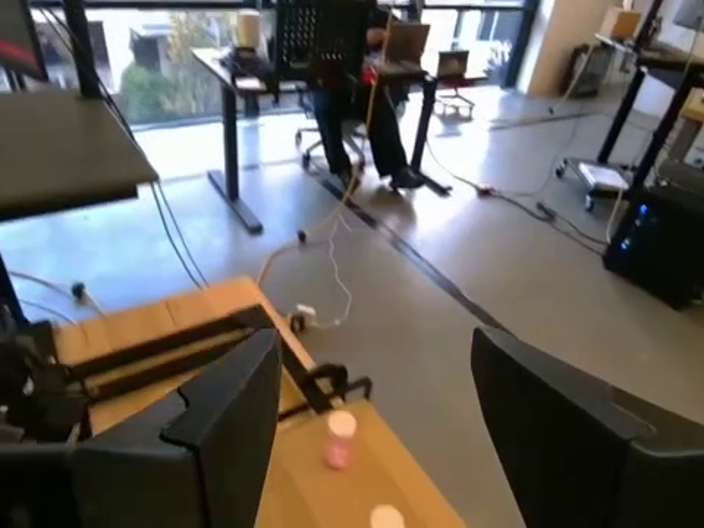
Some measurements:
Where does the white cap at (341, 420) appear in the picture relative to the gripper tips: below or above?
below
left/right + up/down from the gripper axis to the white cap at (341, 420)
left by 10 millimeters, then down by 236 millimeters
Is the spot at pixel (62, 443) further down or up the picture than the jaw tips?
down
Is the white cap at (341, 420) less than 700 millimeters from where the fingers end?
yes
